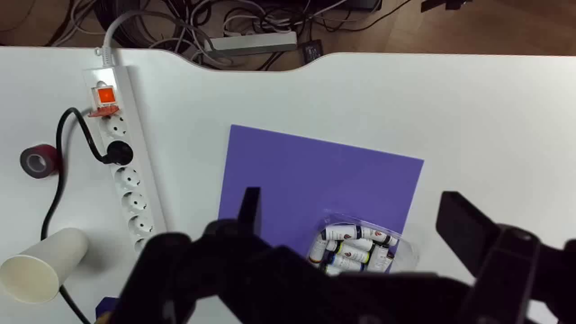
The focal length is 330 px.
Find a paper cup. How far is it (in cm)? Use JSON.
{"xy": [43, 266], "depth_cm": 49.1}
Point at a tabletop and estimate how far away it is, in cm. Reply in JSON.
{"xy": [508, 112], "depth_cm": 52.9}
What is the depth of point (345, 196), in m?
0.57
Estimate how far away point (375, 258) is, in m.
0.57
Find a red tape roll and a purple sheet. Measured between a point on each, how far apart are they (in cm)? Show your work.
Red tape roll: pixel (38, 161), depth ~ 52.8 cm
Purple sheet: pixel (306, 179), depth ~ 56.1 cm
Gap across the image ~ 43.1 cm
Depth gap = 56.1 - 52.8 = 3.3 cm
Straight-line distance = sqrt(gap across the image**2 + depth gap**2) = sqrt(43.1**2 + 3.3**2) = 43.2 cm
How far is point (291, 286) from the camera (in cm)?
8.3
